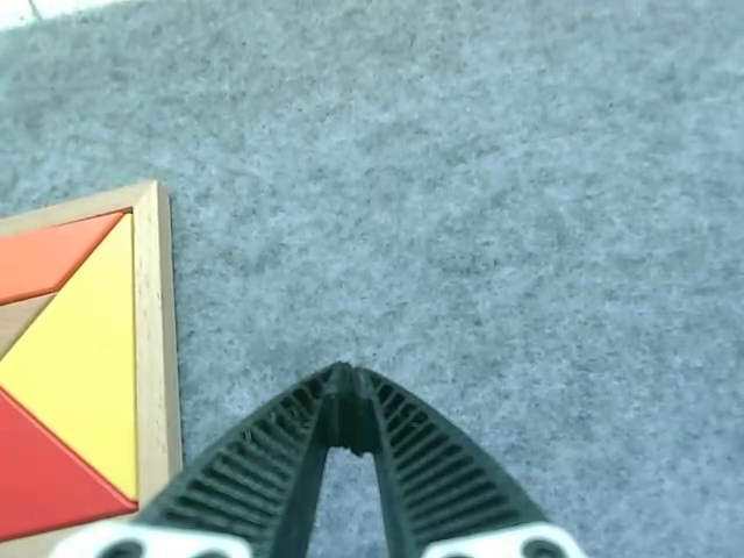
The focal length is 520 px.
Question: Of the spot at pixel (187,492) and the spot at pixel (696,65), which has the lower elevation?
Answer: the spot at pixel (696,65)

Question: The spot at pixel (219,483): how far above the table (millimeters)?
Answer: roughly 66 mm

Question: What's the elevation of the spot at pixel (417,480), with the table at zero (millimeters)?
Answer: roughly 58 mm

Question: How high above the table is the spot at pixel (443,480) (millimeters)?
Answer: roughly 58 mm

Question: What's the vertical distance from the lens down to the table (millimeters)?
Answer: roughly 155 mm

